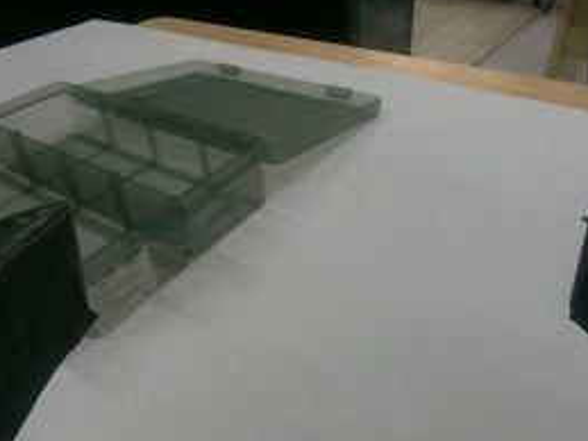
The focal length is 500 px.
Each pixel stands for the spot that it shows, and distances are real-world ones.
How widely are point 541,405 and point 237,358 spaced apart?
0.384ft

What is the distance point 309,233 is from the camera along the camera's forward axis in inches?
10.64

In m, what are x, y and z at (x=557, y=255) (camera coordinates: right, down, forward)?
(0.129, 0.017, 0.241)

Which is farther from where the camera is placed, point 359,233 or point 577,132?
point 577,132

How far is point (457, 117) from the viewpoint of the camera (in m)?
0.370

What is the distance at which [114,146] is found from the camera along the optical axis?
14.30 inches

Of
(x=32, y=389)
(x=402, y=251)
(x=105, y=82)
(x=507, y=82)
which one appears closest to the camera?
(x=32, y=389)

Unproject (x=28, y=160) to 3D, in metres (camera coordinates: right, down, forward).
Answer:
(-0.170, -0.039, 0.314)

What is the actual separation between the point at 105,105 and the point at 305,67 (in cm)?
21.1

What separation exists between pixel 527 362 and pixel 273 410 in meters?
0.101

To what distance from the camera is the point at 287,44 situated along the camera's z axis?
575 millimetres

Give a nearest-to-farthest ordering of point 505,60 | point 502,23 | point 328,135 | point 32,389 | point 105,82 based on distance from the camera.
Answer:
point 32,389
point 328,135
point 105,82
point 505,60
point 502,23

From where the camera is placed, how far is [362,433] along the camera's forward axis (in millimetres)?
174

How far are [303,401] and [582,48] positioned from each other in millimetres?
1508

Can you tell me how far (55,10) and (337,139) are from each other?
2.395 ft

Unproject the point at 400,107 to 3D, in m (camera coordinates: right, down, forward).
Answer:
(0.084, -0.088, 0.389)

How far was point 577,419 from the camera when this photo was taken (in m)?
0.172

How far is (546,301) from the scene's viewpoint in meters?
0.217

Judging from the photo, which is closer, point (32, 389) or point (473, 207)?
point (32, 389)

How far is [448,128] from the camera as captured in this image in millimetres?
355

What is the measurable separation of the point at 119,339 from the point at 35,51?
1.682 feet

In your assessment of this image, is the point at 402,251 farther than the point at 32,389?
Yes

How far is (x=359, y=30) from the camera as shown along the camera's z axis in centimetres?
164.0
